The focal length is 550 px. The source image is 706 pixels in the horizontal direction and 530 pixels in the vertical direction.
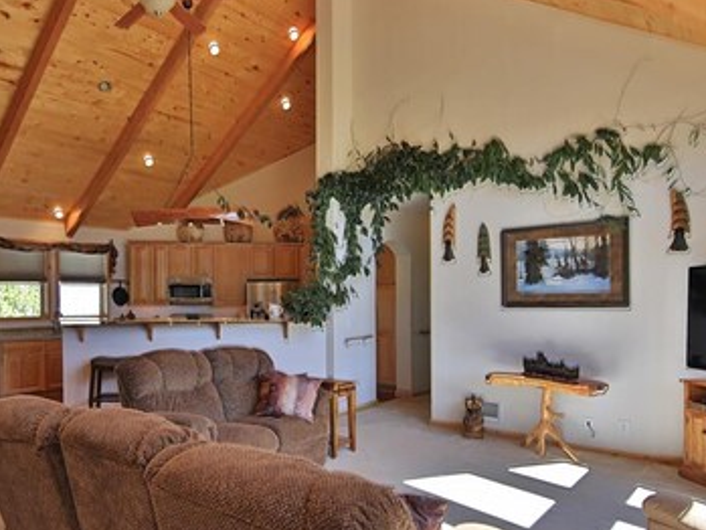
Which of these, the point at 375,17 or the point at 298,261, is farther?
the point at 298,261

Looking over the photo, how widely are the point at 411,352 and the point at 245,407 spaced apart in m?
4.22

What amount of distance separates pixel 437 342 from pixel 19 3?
5.50 m

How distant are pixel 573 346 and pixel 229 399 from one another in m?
3.21

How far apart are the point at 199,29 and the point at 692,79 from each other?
3.87 meters

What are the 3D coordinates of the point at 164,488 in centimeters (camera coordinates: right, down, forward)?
(-52, 61, 141)

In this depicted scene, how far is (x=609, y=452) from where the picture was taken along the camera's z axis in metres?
5.05

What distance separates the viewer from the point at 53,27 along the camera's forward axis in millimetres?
5354

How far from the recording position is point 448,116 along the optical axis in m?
5.92

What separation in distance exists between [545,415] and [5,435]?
4.37m

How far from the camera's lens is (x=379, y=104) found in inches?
254

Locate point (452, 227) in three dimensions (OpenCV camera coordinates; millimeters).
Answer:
(1005, -380, 6003)

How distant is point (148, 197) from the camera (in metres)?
8.64

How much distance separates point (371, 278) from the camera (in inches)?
275

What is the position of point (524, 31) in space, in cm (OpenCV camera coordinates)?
(156, -217, 549)

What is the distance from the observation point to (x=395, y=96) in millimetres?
6303

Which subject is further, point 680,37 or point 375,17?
point 375,17

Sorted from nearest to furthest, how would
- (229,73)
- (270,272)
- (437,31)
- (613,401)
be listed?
(613,401) → (437,31) → (229,73) → (270,272)

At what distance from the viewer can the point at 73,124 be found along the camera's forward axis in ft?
22.1

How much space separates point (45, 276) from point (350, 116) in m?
5.26

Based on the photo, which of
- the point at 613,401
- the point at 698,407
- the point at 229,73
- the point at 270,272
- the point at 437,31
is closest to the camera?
the point at 698,407

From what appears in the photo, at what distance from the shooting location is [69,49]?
19.2 ft

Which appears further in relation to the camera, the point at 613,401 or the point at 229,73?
the point at 229,73
